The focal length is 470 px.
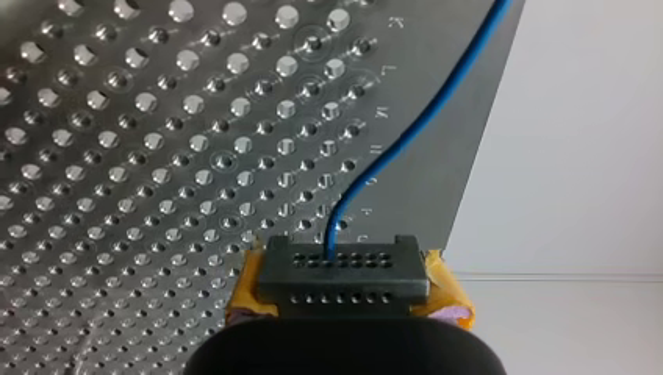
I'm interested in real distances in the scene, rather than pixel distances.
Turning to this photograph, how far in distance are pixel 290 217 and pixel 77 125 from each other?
108 millimetres

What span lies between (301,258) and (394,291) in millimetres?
25

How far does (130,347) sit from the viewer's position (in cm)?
32.2

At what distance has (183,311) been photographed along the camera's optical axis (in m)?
0.299

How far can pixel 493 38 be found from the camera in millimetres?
192

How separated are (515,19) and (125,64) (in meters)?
0.158

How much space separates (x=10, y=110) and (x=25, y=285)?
12.2cm

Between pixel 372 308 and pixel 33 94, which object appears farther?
pixel 33 94

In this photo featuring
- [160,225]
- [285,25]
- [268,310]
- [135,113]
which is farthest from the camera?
[160,225]

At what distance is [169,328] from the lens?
0.310 metres

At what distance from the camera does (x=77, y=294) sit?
28.4cm

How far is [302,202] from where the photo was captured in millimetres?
244

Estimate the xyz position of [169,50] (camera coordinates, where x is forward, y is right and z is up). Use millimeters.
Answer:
(190, -66, 60)

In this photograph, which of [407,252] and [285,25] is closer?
[407,252]

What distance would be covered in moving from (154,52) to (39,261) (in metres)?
0.151

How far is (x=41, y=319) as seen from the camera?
29.7 cm

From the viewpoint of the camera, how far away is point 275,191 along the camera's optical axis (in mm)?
239

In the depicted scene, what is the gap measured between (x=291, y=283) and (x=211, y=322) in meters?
0.219

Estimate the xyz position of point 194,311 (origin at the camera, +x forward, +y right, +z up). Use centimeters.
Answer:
(30.0, -8.8, -7.1)

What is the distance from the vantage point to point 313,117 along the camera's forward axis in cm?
21.3

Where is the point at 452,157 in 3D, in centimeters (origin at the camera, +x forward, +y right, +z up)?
(23.0, 5.8, 2.1)

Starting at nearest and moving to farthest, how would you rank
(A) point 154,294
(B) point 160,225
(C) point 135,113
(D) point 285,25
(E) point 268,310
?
1. (E) point 268,310
2. (D) point 285,25
3. (C) point 135,113
4. (B) point 160,225
5. (A) point 154,294

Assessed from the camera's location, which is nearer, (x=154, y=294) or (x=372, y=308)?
(x=372, y=308)
